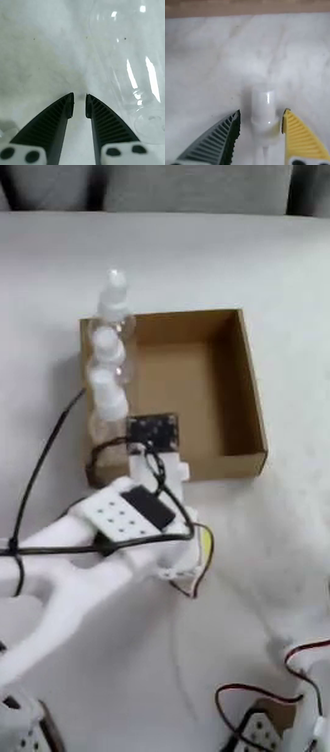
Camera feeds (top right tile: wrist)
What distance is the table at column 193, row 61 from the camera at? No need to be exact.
Its depth is about 12 cm.
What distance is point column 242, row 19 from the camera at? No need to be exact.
Its depth is about 12 cm.
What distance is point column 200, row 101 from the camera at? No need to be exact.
Its depth is about 13 cm.
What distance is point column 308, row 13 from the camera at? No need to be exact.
Its depth is about 12 cm.
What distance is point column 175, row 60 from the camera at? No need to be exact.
Its depth is about 12 cm.
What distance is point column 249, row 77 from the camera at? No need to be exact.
Its depth is about 13 cm.
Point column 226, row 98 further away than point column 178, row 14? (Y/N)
Y
